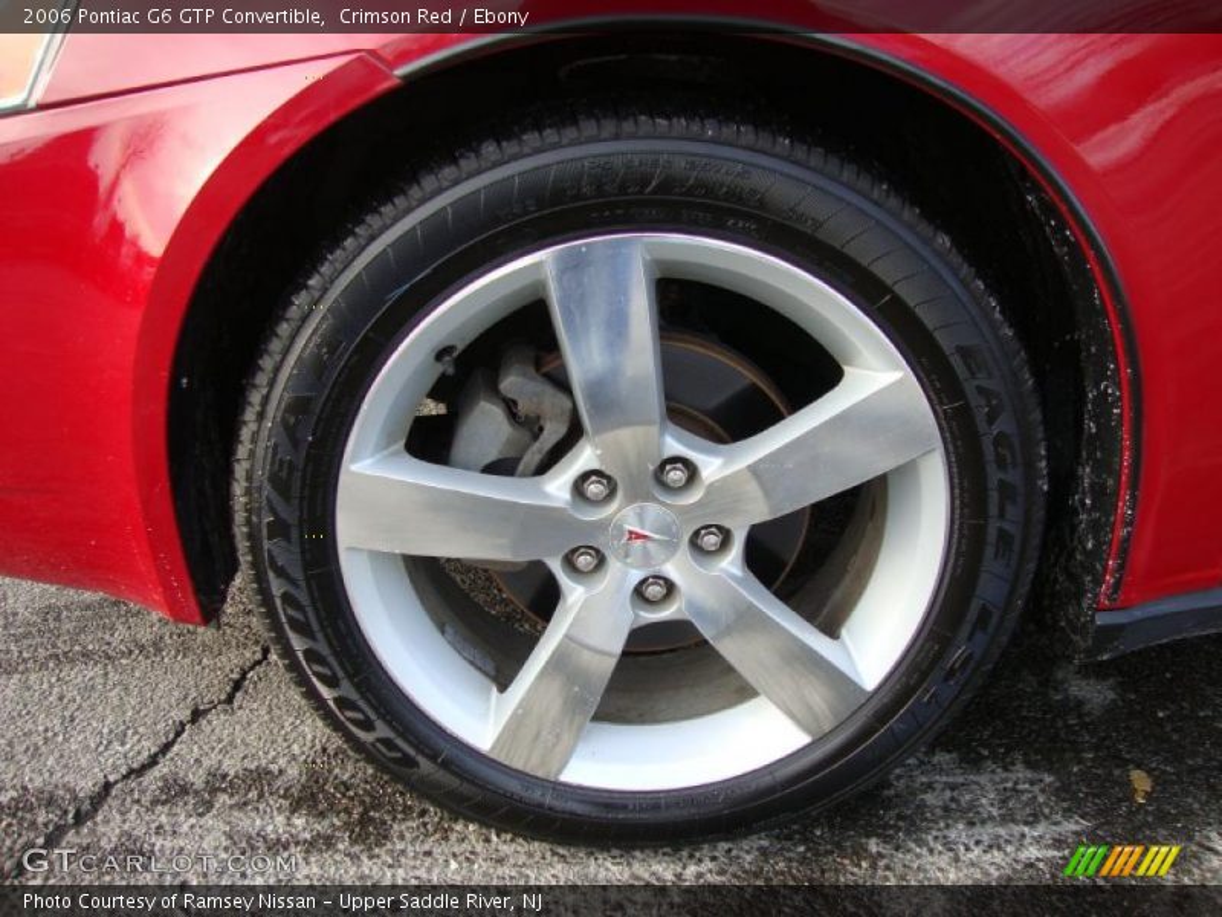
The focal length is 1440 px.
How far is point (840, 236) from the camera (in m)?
1.074
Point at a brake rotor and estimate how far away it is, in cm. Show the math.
Location: (714, 417)
Endpoints: (628, 650), (744, 359)
Span in the image = √((744 − 628)² + (650 − 359)²) = 313 px
Actual span ≈ 27.1 cm
Distance = focal length × actual span ÷ span in the image = 1440 × 27.1 ÷ 313 = 124.7 cm
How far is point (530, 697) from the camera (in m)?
1.192
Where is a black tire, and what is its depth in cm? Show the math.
Location: (637, 194)
Endpoints: (240, 445), (1034, 414)
Span in the image = √((1034 − 240)² + (445 − 414)²) = 795 px
Actual span ≈ 60.6 cm
Distance = focal length × actual span ÷ span in the image = 1440 × 60.6 ÷ 795 = 109.8 cm
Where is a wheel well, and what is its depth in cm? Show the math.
Location: (711, 71)
Endpoints: (229, 239), (1085, 262)
Span in the image = √((1085 − 229)² + (262 − 239)²) = 856 px
Actual span ≈ 67.7 cm
Distance = focal length × actual span ÷ span in the image = 1440 × 67.7 ÷ 856 = 113.9 cm
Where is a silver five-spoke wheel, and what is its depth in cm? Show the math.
Location: (643, 518)
Endpoints: (341, 560), (946, 482)
Span in the image = √((946 − 341)² + (560 − 482)²) = 610 px
Actual span ≈ 48.6 cm
Distance = focal length × actual span ÷ span in the image = 1440 × 48.6 ÷ 610 = 114.7 cm
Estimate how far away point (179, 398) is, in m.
1.121
